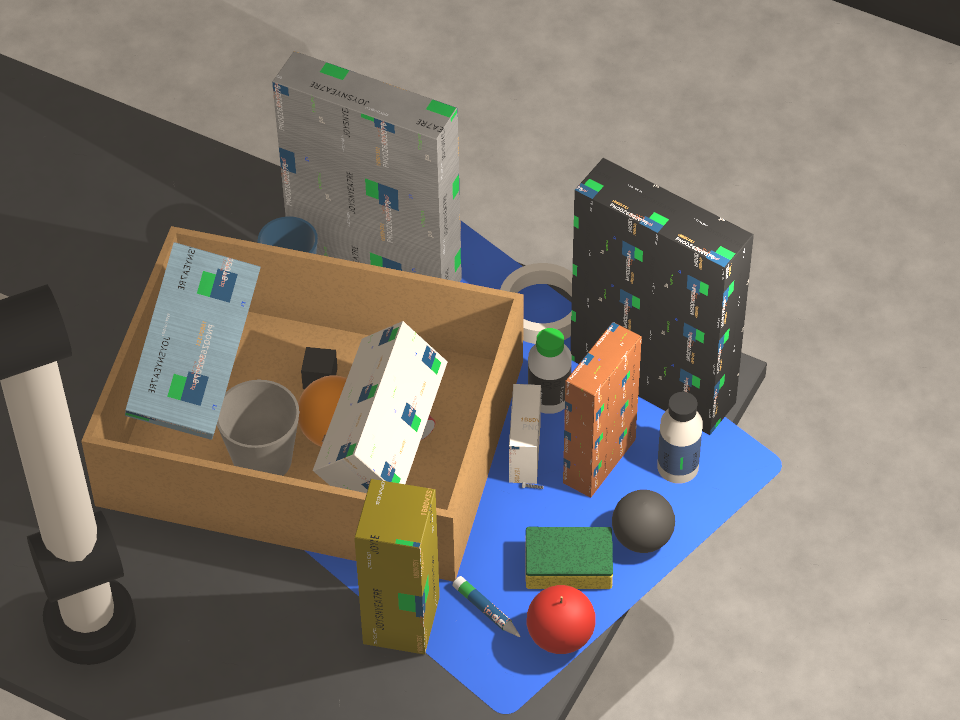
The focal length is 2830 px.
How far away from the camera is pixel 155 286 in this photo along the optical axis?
10.077 ft

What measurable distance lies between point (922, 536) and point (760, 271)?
496mm

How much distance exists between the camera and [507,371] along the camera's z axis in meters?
3.049

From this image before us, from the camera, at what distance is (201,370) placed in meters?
2.965

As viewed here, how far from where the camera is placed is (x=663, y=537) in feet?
9.701

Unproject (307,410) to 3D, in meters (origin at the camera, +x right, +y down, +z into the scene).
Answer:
(-0.185, 0.054, 3.027)

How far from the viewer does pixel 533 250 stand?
409.5 centimetres

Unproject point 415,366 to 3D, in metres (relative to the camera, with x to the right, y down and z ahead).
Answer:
(-0.069, 0.007, 3.014)

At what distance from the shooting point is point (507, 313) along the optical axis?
10.084 ft

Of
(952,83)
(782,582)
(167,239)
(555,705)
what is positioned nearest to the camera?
(555,705)

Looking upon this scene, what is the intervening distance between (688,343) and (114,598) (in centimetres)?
65.7

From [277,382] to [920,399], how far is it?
3.787 feet

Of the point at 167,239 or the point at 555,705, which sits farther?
the point at 167,239

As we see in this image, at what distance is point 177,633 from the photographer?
2940 millimetres

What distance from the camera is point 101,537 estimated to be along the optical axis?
2.810 m

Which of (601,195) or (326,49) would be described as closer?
(601,195)

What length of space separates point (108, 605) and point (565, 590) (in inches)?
18.42
